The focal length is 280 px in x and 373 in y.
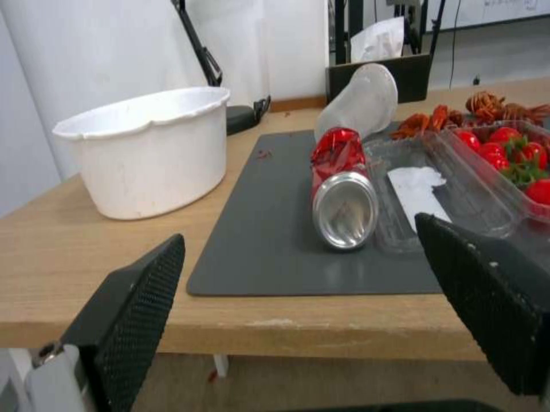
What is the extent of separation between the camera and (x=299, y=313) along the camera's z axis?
20.3 cm

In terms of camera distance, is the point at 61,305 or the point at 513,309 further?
the point at 61,305

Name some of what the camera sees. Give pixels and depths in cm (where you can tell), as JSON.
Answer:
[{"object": "translucent plastic cup", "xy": [361, 99], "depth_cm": 44.1}, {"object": "table", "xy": [69, 252], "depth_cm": 31.7}, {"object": "red soda can", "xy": [343, 191], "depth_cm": 23.2}, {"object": "white basin", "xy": [146, 148], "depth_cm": 31.2}, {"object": "clear tray", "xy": [447, 194]}, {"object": "grey mat", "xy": [269, 229], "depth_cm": 29.4}]

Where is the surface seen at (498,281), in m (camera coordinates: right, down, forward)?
(0.059, 0.014, 0.073)

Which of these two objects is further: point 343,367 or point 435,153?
point 343,367

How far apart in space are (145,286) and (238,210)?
0.250 m

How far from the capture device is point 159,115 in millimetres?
494

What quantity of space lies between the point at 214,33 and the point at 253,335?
726mm

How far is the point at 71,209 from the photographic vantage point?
41.3 centimetres

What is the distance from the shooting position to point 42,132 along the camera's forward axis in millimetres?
867

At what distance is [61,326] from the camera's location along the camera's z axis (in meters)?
0.233

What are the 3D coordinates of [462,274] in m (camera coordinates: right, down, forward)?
(0.059, 0.015, 0.087)

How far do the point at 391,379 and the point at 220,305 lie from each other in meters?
1.002

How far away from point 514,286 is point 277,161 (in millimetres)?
396

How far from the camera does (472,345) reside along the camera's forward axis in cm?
17.6

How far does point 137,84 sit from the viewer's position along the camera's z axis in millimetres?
835

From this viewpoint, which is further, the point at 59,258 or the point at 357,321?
the point at 59,258

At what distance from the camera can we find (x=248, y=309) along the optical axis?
0.698 ft
